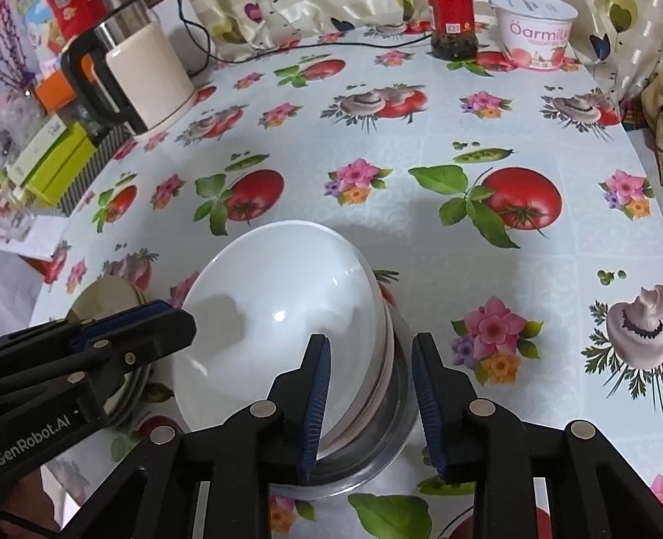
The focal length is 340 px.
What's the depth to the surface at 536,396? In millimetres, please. Roughly 162 millimetres.
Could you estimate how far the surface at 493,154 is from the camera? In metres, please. About 0.262 metres.
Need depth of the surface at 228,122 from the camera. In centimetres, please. 42.3 centimetres.
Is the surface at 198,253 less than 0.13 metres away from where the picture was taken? No
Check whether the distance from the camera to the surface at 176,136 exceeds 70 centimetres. No
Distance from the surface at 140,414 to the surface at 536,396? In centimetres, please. About 29.8 centimetres, straight-line.
